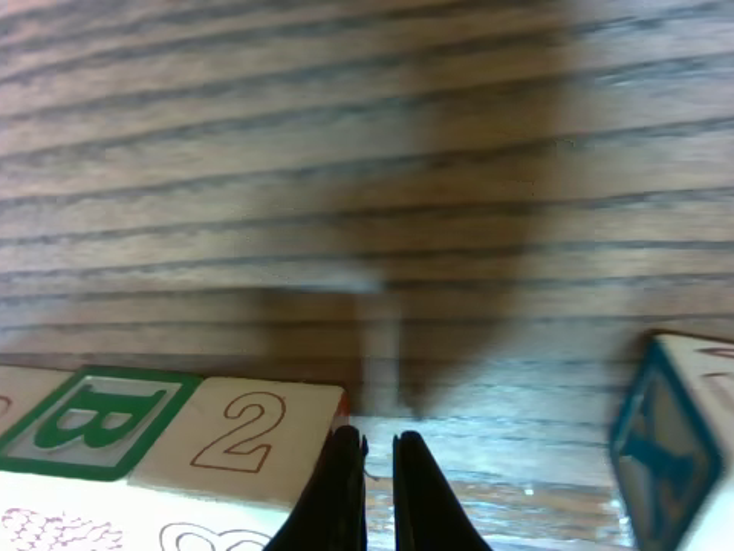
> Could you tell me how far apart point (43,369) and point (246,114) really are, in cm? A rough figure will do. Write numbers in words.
Eight centimetres
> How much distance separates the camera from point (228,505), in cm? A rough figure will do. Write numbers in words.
Eight centimetres
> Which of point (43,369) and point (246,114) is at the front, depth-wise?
Point (246,114)
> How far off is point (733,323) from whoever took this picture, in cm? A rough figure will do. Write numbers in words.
Eight centimetres
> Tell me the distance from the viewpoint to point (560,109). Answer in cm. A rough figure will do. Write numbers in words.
Seven centimetres
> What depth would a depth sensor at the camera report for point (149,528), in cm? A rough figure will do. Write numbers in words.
Eight centimetres
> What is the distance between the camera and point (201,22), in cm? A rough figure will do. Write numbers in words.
Eight centimetres
